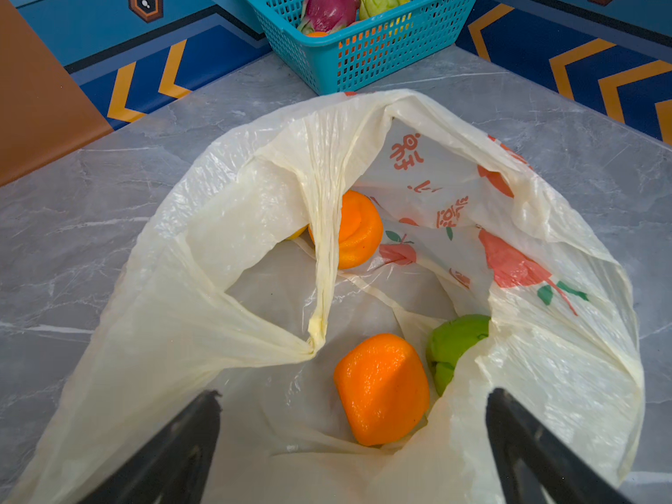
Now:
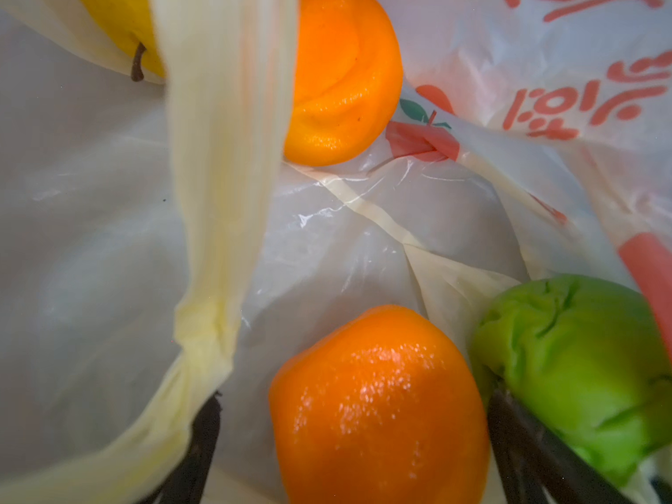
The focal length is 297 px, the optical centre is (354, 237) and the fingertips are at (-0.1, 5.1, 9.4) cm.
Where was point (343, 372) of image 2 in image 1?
[364, 356]
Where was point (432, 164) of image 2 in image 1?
[404, 265]
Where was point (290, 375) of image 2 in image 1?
[346, 363]
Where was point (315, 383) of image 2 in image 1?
[353, 360]
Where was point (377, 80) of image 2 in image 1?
[370, 230]
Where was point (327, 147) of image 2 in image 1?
[350, 260]
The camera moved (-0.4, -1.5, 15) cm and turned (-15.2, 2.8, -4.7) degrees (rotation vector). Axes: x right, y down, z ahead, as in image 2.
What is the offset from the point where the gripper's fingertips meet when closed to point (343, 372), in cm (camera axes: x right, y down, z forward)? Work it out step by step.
Match in image 1: (364, 356)
Lens distortion: small
Without the rotation = (364, 356) rotated by (15.2, -2.8, 4.7) degrees = (343, 271)
Parallax in y = 271 - 372 = -101 px
Pixels from centre = 271 - 237 = 34 px
Depth = (focal length × move down - pixels from centre × move ahead) / parallax = (297 × (-1.5) - 34 × 15) / (-101) = (-445.5 - 510) / (-101) = -955.5 / (-101) = 9.5 cm
Right of the camera ≈ -0.3 cm
Down from the camera ≈ 4.0 cm
From the fingertips = (right, down, depth) - fingertips = (-0.3, 4.0, 9.5) - (-0.1, 5.1, 9.4) = (-0.2, -1.1, 0.1) cm
If I closed now, would that point be between the fingertips? maybe
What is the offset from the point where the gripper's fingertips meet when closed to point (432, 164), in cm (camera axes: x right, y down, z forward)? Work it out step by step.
Match in image 1: (404, 265)
Lens distortion: small
Without the rotation = (404, 265) rotated by (15.2, -2.8, 4.7) degrees = (390, 189)
Parallax in x = 390 - 432 = -42 px
Pixels from centre = 390 - 354 = 36 px
Depth = (focal length × move right - pixels from centre × move ahead) / parallax = (297 × (-0.4) - 36 × 15) / (-42) = (-118.8 - 540) / (-42) = -658.8 / (-42) = 15.7 cm
Right of the camera ≈ 4.1 cm
Down from the camera ≈ -3.6 cm
From the fingertips = (right, down, depth) - fingertips = (4.1, -3.6, 15.7) - (-0.1, 5.1, 9.4) = (4.2, -8.7, 6.3) cm
If I closed now, would that point be between the fingertips? no
